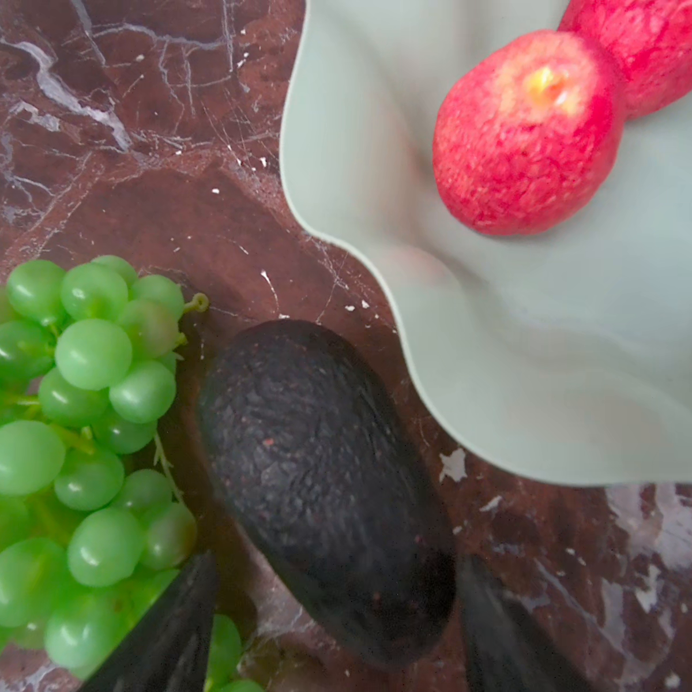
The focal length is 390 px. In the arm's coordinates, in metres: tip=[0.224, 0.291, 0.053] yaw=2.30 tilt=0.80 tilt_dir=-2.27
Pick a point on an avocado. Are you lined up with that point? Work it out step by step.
Avocado: at (318, 467)
Going straight down, the gripper lands at: (326, 570)
Error right in the picture ≈ 0.000 m
Error up in the picture ≈ 0.023 m
Picture right, in the arm's axes = (cos(yaw), sin(yaw)) = (cos(2.30), sin(2.30)) = (-0.666, 0.746)
Picture up, in the arm's axes = (-sin(yaw), cos(yaw)) = (-0.746, -0.666)
Move = error right · picture right + error up · picture up = 0.000 · (-0.666, 0.746) + 0.023 · (-0.746, -0.666) = (-0.017, -0.015) m
Goal = tip + move = (0.224, 0.291) + (-0.017, -0.015) = (0.207, 0.276) m
Length of the move = √((-0.017)² + (-0.015)²) = 0.023 m
Lined up (within 0.02 m)? 0.023 ≥ 0.02, so no
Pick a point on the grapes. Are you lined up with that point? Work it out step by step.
Grapes: at (43, 448)
Going straight down, the gripper lands at: (326, 570)
Error right in the picture ≈ -0.074 m
Error up in the picture ≈ 0.028 m
Picture right, in the arm's axes = (cos(yaw), sin(yaw)) = (cos(2.30), sin(2.30)) = (-0.666, 0.746)
Picture up, in the arm's axes = (-sin(yaw), cos(yaw)) = (-0.746, -0.666)
Move = error right · picture right + error up · picture up = -0.074 · (-0.666, 0.746) + 0.028 · (-0.746, -0.666) = (0.028, -0.074) m
Goal = tip + move = (0.224, 0.291) + (0.028, -0.074) = (0.252, 0.217) m
Length of the move = √(0.028² + (-0.074)²) = 0.079 m
Lined up (within 0.02 m)? 0.079 ≥ 0.02, so no
